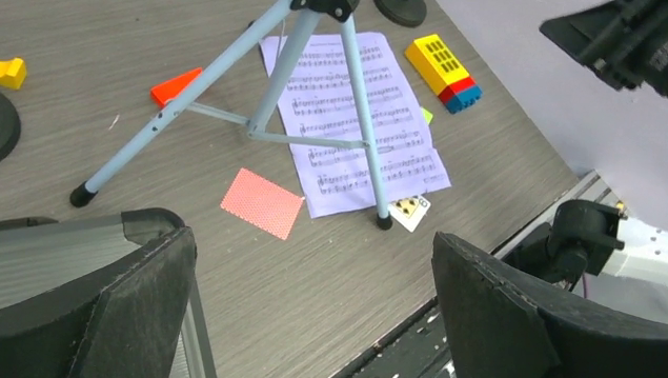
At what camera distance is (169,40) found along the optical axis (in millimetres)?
606

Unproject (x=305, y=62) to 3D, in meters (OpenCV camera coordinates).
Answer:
(-0.044, -0.191, 0.682)

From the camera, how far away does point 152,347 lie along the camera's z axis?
111mm

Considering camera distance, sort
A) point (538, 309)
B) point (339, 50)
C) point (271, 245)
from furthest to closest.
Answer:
point (339, 50)
point (271, 245)
point (538, 309)

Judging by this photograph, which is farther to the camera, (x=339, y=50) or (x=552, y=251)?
(x=339, y=50)

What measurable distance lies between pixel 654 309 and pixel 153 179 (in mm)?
791

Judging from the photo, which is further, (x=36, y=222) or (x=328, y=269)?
(x=328, y=269)

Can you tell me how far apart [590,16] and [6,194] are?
616 millimetres

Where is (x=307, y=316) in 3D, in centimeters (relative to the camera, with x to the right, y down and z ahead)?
(-3.0, 14.3, 51.4)

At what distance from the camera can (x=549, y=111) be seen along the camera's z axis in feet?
2.801

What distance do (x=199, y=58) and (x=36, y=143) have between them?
0.765ft

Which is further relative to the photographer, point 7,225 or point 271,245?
point 271,245

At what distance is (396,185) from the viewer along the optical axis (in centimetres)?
61.3

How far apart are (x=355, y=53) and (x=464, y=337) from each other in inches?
13.16

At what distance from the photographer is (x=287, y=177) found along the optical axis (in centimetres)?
58.5

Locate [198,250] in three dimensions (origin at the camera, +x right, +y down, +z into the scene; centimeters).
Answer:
(-15.0, 6.7, 49.7)

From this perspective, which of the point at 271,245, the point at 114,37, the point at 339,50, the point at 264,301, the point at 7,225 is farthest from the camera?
the point at 339,50

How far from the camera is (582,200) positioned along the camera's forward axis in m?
0.587

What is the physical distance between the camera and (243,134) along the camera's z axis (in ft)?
1.927

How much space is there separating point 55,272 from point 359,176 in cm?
39.3

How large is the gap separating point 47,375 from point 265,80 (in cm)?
60.5

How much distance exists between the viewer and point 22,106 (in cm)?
48.6

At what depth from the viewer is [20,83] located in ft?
1.613
